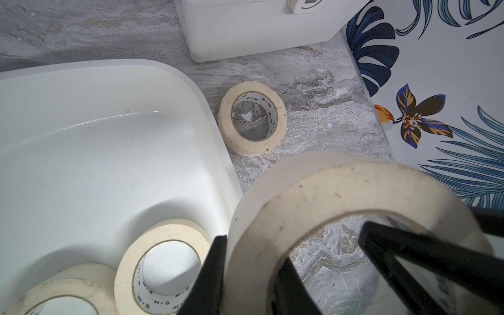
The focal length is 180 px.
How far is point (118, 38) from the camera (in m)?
0.282
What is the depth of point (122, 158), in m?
0.256
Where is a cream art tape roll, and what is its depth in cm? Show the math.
Pixel: (251, 91)
Edge pixels: (238, 84), (266, 151)
Span in the image = √((266 - 238)² + (151 - 84)²) = 73 px
Physical span ≈ 11.2 cm
Depth = focal length × physical span / span in the image = 180 × 11.2 / 73 = 27.6 cm
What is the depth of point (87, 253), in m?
0.230
